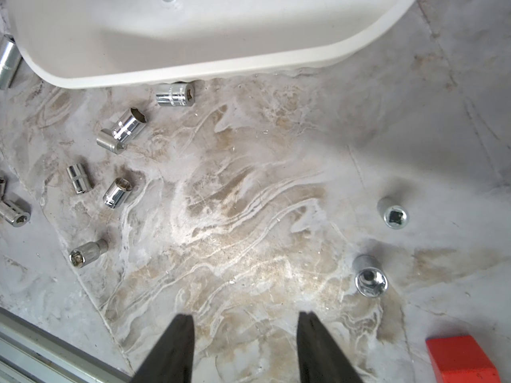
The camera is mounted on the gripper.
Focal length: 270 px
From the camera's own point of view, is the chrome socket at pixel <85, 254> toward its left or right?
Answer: Left.
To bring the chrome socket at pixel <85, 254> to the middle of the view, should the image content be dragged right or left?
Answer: Right.
